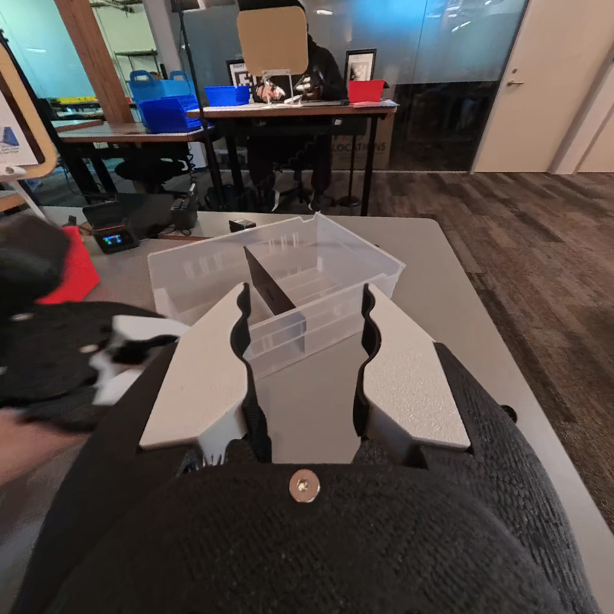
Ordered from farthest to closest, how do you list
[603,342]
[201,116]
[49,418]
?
[201,116], [603,342], [49,418]

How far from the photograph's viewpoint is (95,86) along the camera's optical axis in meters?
2.254

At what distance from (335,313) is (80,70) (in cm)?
529.1

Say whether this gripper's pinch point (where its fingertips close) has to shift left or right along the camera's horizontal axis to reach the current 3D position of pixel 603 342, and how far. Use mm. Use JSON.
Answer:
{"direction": "right", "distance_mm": 1424}

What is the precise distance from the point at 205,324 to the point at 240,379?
35 millimetres

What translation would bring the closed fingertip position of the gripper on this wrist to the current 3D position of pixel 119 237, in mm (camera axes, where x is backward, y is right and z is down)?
(-413, -411, -139)

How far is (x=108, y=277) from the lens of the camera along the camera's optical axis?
506 millimetres

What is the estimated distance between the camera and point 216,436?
0.065 metres

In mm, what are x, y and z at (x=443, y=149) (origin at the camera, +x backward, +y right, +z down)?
(-3342, 1765, -2047)

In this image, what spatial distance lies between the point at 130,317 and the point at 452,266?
0.520 m

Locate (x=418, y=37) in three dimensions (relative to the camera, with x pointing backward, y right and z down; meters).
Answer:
(-2.719, 1.180, -2.847)

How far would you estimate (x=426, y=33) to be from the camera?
269.4 cm

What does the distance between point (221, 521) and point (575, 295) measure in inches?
84.68

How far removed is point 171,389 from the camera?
7.5 centimetres

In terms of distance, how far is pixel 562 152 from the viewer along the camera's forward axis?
3123mm

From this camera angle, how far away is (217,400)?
0.071m

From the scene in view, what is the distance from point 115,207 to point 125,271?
171mm

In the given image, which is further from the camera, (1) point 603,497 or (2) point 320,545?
(1) point 603,497

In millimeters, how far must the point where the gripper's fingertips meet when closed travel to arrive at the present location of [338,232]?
288

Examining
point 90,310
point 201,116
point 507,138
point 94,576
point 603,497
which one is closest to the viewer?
point 94,576

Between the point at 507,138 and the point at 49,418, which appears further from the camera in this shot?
the point at 507,138

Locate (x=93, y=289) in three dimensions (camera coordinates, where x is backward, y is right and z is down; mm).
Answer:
(-474, -394, -32)

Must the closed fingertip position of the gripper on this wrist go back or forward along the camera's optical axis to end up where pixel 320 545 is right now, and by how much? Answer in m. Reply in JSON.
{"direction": "back", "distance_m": 0.111}

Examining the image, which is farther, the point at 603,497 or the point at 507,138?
the point at 507,138

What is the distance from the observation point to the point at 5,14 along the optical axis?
3.074 meters

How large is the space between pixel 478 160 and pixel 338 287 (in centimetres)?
405.4

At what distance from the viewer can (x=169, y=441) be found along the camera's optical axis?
2.43 inches
